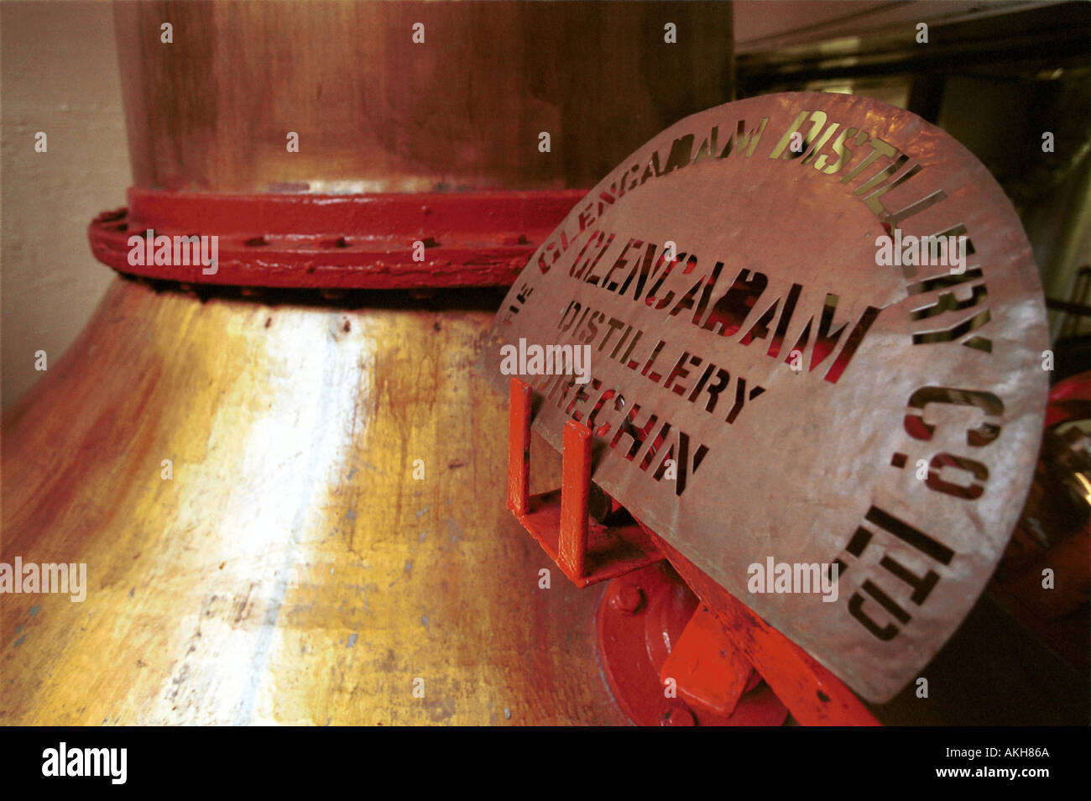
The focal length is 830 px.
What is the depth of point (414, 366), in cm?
112.6
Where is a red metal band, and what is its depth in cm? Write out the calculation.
Location: (336, 236)
Edges: (87, 236), (563, 218)
Apparent size = √((563 - 87)² + (236 - 218)²) = 476 px
Real size ≈ 64.3 cm
Distance = focal length × real size / apparent size = 830 × 64.3 / 476 = 112.1 cm
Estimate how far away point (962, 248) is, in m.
0.600
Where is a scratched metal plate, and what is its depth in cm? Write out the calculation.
Location: (802, 363)
Edges: (658, 137), (959, 621)
Apparent size = √((959 - 658)² + (621 - 137)²) = 570 px
Real size ≈ 44.1 cm
Distance = focal length × real size / apparent size = 830 × 44.1 / 570 = 64.2 cm
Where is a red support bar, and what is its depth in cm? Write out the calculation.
Location: (575, 498)
Edges: (573, 575), (577, 422)
Apparent size = √((577 - 573)² + (575 - 422)²) = 153 px
Real size ≈ 13.7 cm
Distance = focal length × real size / apparent size = 830 × 13.7 / 153 = 74.3 cm
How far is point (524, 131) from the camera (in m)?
1.120
